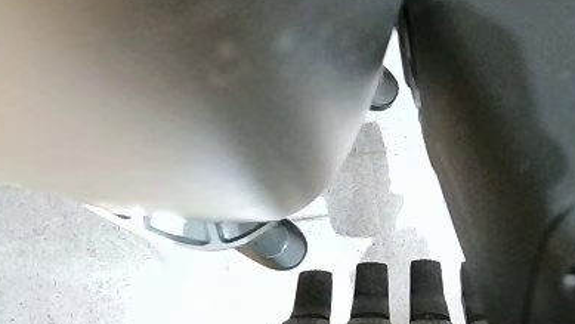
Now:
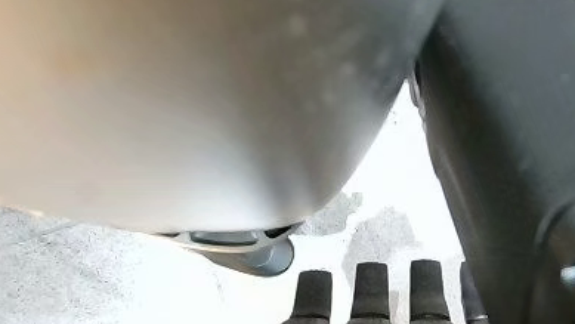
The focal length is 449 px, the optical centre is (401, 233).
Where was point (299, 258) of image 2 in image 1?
[309, 255]
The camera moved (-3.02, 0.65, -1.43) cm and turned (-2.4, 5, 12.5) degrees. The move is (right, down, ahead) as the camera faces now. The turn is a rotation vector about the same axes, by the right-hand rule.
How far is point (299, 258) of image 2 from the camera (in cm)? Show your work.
Match in image 1: (309, 255)
Lens distortion: small
Corrected for the turn = (309, 255) rotated by (2.4, -5, -12.5) degrees = (273, 261)
Shift in x = 273 − 299 = -26 px
Pixels from centre = 273 − 401 = -128 px
Depth = (focal length × move right − pixels from centre × move ahead) / shift = (449 × (-3.02) − (-128) × (-1.43)) / (-26) = (-1355.98 − 183.04) / (-26) = -1539.02 / (-26) = 59.2 cm
